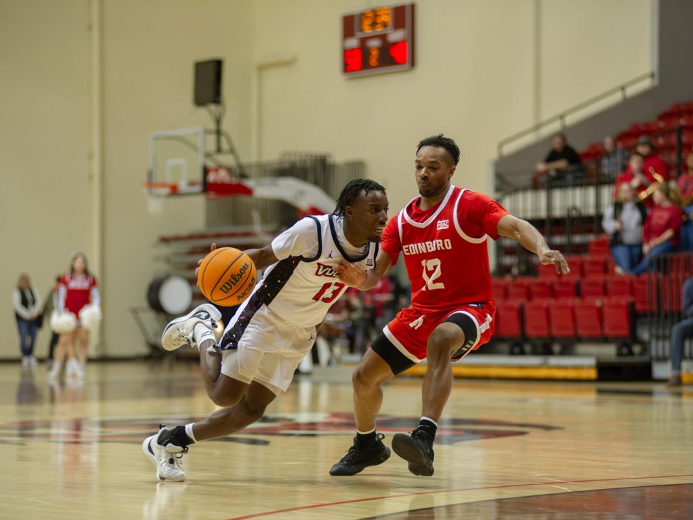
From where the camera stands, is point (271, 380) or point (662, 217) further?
point (662, 217)

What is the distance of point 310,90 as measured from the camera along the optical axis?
25.9 metres

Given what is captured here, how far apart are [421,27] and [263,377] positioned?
18963mm

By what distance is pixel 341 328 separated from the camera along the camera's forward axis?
1985 cm

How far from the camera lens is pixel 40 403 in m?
11.6

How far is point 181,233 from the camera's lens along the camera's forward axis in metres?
25.8

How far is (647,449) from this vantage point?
7.00 meters

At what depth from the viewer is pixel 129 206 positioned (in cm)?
2504

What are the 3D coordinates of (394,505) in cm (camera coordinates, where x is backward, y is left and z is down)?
(-471, -21, 108)

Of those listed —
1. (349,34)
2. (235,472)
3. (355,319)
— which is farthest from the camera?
(349,34)

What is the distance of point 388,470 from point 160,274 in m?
19.9

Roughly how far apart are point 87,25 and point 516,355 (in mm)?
13759

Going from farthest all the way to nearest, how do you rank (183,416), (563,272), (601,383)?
(601,383) → (183,416) → (563,272)

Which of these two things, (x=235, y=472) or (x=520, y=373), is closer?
(x=235, y=472)

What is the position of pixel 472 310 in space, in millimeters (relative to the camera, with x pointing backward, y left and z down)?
(-5700, -671, 271)

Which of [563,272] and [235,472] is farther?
[235,472]

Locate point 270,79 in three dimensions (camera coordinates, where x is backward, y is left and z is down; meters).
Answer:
(-26.87, 1.91, -4.53)

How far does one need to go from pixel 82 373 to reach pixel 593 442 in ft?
36.8

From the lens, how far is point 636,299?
1504 cm

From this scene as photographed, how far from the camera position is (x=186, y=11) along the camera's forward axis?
2601 cm

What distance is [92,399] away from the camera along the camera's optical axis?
12323mm

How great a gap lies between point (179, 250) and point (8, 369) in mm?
6107

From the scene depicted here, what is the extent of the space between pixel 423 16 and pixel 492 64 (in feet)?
6.57
